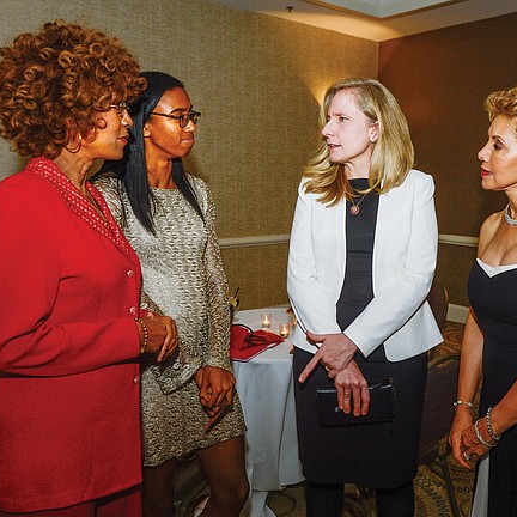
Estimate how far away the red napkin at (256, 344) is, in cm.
276.8
